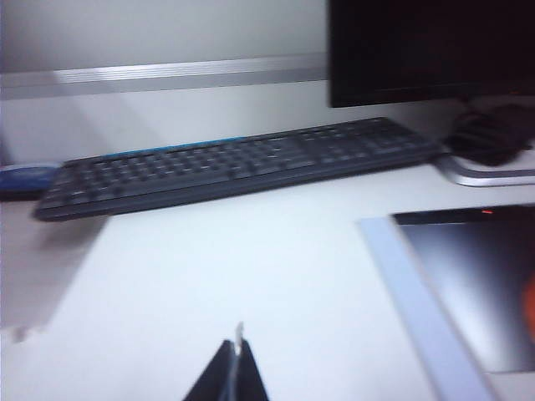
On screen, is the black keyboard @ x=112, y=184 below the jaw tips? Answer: no
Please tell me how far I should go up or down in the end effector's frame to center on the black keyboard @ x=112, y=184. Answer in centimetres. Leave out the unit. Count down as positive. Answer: 9.3
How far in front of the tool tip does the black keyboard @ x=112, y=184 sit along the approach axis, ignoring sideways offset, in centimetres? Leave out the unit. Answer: 28.1
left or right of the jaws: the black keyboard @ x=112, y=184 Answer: left
